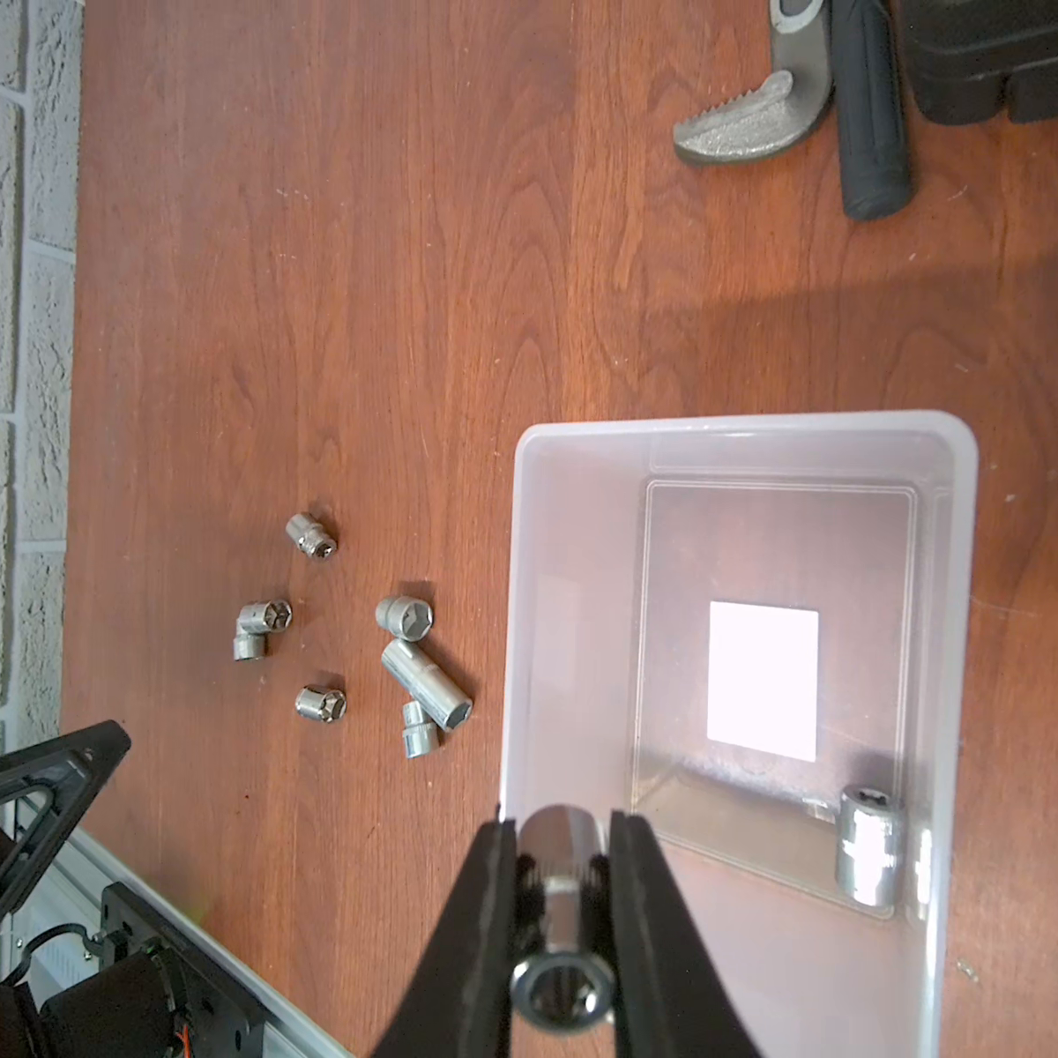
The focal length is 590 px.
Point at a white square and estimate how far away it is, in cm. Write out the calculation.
Location: (763, 681)
Opposite edges: (708, 680), (817, 682)
Apparent span = √((817 - 708)² + (682 - 680)²) = 109 px
Physical span ≈ 3.6 cm
Distance from the camera = focal length × physical span / apparent span = 590 × 3.6 / 109 = 19.5 cm
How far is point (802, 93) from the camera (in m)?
0.190
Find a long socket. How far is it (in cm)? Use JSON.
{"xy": [562, 990], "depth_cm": 6.4}
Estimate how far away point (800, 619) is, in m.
0.194
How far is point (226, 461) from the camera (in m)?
0.399
